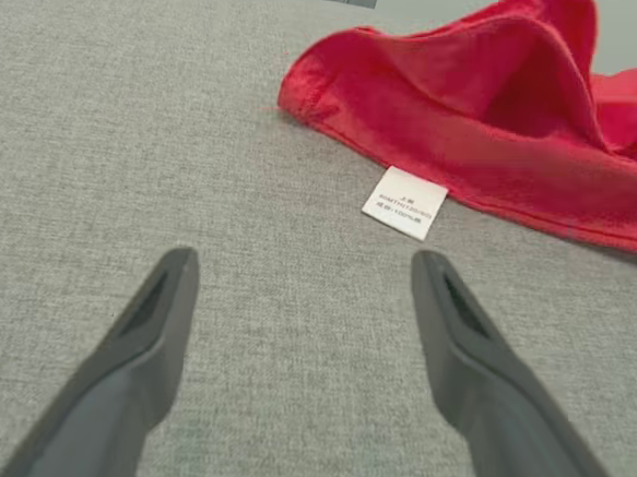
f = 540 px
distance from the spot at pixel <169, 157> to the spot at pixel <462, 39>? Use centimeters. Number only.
11.8
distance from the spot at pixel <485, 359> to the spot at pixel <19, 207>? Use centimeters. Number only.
15.6
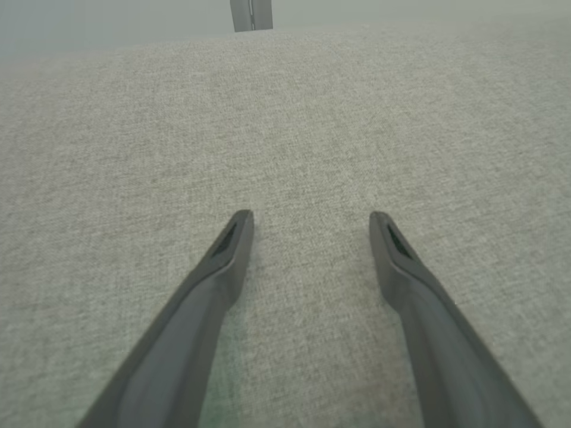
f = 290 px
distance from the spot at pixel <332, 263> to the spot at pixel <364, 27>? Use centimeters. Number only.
23.7
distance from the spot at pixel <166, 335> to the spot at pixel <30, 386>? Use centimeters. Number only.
5.1
